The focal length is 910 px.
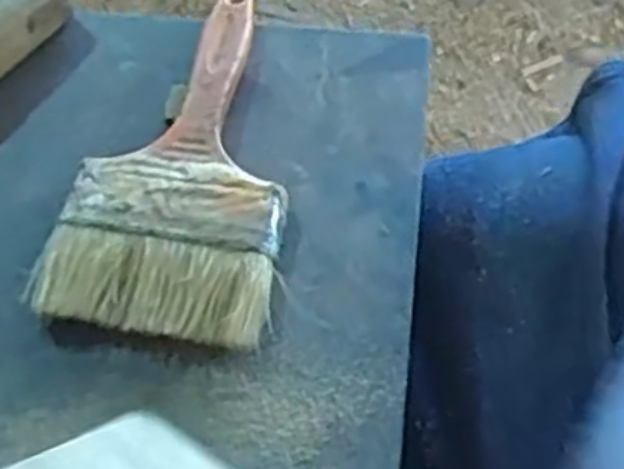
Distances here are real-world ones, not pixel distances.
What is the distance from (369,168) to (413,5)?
120.5 cm

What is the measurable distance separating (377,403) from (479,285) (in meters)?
0.093

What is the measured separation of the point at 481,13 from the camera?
151.1 cm

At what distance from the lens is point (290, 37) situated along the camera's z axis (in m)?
0.429

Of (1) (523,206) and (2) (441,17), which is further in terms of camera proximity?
(2) (441,17)

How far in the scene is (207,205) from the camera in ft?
1.187

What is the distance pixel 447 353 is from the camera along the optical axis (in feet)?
1.287

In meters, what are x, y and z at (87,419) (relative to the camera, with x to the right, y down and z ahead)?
(-0.083, 0.068, 0.331)

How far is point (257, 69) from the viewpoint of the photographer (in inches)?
16.45

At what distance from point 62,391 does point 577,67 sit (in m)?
1.261

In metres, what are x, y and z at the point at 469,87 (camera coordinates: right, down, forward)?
(0.244, -0.228, 1.422)

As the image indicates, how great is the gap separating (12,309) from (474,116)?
1.118m

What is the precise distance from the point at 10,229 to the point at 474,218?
20.3 cm

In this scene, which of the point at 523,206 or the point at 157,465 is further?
the point at 523,206

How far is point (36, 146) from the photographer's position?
1.306 feet

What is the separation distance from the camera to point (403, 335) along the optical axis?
34.6cm

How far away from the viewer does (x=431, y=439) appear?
1.247 ft

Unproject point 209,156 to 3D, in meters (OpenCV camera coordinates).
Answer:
(-0.043, -0.033, 0.380)

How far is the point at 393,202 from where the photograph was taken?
38.0 cm

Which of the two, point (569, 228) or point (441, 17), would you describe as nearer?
point (569, 228)

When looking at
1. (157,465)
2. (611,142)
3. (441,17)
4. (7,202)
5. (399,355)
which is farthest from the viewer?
(441,17)

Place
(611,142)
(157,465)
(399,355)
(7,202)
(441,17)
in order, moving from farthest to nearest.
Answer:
(441,17) → (611,142) → (7,202) → (399,355) → (157,465)

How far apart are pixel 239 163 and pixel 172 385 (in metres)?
0.103
